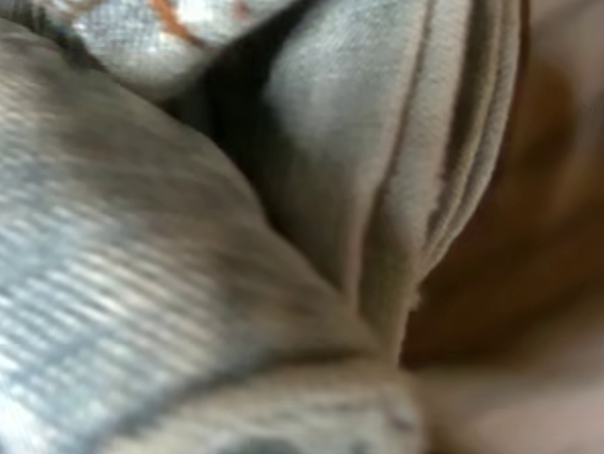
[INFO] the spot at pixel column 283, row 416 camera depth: 7.0 centimetres
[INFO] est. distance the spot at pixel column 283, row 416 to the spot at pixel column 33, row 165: 3.9 centimetres
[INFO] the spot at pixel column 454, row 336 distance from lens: 9.5 centimetres
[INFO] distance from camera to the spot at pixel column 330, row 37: 8.3 centimetres
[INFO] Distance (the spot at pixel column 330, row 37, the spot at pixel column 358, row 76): 0.6 centimetres
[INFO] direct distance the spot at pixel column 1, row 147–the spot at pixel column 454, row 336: 6.5 centimetres
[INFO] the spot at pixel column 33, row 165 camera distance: 7.2 centimetres
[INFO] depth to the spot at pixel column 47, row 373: 7.0 centimetres
